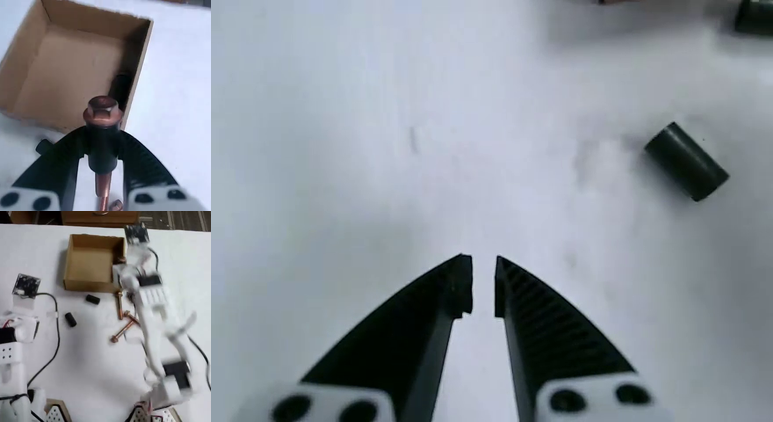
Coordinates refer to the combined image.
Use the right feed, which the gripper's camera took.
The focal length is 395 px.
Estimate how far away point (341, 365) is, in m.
0.084
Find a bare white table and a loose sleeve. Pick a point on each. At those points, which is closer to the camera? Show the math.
Bare white table: pixel (342, 131), depth ≈ 22.8 cm
Loose sleeve: pixel (687, 161), depth ≈ 17.3 cm
Compare the depths: 17.3 < 22.8
Closer: loose sleeve
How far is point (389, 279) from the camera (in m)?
0.212
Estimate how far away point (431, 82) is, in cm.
22.0
